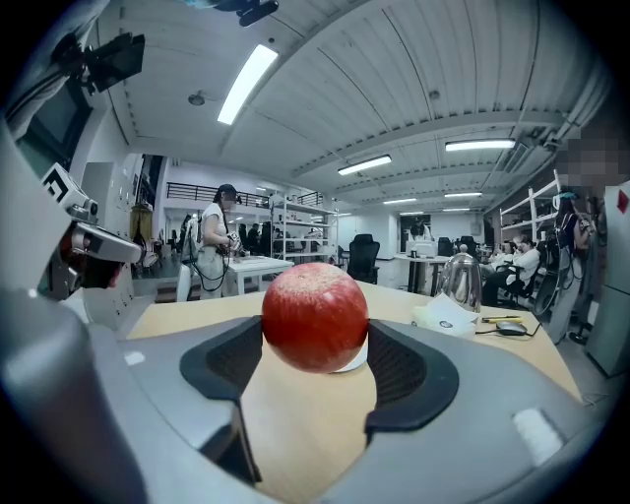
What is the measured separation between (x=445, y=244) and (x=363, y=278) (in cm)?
349.0

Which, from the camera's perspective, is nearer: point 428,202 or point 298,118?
point 298,118

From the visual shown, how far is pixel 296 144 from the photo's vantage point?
8.314 feet

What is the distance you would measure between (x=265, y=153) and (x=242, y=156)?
537mm

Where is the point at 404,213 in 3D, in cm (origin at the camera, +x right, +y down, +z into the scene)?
(320.5, -120.5, 484.7)

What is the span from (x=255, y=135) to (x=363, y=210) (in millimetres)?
4366

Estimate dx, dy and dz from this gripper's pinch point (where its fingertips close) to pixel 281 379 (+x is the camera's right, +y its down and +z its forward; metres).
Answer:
(-0.055, 0.187, 0.105)

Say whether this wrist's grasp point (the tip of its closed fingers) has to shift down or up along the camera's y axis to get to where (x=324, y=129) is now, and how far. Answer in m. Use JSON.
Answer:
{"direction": "up", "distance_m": 2.010}

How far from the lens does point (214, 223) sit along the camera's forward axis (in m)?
1.163

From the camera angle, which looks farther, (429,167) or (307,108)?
(429,167)

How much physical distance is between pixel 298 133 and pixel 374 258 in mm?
2439

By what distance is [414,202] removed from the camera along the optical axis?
14.810ft

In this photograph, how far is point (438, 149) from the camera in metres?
2.132

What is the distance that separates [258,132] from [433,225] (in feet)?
19.086

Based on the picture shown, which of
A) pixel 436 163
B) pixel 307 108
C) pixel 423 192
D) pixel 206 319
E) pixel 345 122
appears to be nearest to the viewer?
pixel 206 319

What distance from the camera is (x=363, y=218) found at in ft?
17.684

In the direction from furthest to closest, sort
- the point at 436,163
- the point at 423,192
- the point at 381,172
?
the point at 423,192 → the point at 381,172 → the point at 436,163

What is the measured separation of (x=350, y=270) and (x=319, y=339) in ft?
7.839

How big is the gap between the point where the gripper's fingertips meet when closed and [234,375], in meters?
0.063

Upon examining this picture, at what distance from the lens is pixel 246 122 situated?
181.2 cm

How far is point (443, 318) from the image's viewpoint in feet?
0.780

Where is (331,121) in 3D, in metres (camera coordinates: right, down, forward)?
(0.246, -1.953, 1.914)

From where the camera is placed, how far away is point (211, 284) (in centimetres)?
113.4

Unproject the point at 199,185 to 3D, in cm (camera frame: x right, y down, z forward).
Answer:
(-577.5, -302.9, 597.8)

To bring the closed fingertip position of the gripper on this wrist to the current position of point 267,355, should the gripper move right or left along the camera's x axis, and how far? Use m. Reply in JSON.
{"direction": "left", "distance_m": 0.097}

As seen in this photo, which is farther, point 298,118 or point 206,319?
point 298,118

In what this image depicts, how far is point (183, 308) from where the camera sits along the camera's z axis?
40.2 cm
